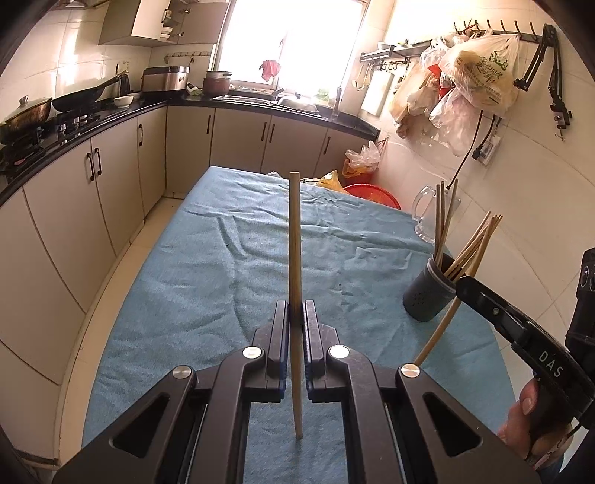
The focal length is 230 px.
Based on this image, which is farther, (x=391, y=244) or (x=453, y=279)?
(x=391, y=244)

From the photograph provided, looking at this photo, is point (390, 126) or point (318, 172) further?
point (318, 172)

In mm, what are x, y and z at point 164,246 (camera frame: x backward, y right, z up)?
(-319, -206, 2)

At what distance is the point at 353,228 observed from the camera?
50.9 centimetres

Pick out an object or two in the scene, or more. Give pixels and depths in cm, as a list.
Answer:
- single pale chopstick (294, 231): 12.8 cm

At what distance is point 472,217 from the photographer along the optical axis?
0.592 meters

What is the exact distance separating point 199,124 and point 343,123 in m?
0.979

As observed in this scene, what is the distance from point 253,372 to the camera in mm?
73

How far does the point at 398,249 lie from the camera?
492 millimetres

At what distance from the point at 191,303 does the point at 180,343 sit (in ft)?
0.189

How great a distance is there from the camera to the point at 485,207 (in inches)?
21.21

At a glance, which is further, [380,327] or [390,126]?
[390,126]

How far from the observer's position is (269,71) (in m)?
1.314

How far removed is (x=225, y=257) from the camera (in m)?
0.342

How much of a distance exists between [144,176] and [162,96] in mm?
566

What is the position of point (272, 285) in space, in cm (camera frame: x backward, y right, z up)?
(-32.7, -3.3, -5.4)

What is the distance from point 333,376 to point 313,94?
6.802 ft

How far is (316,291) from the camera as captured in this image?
341 mm
